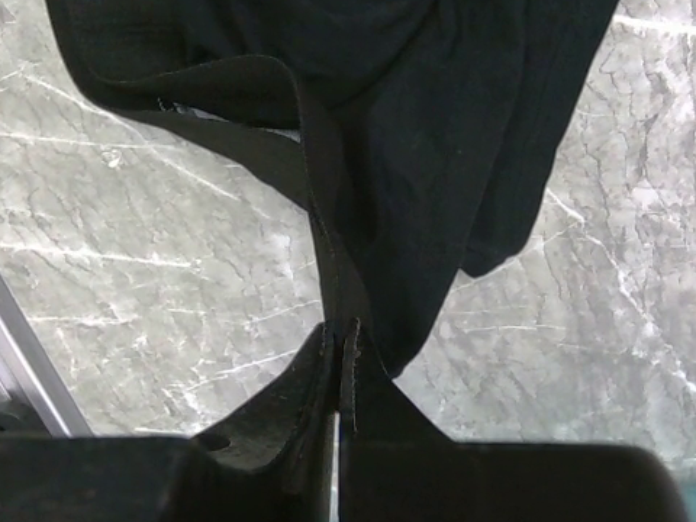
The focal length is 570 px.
distance from camera to the fabric at pixel (440, 94): 23.2 centimeters.
the point at (205, 277) camera depth: 26.6 centimeters.
the point at (586, 370) distance from viewpoint: 28.9 centimeters.
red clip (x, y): Not in frame.
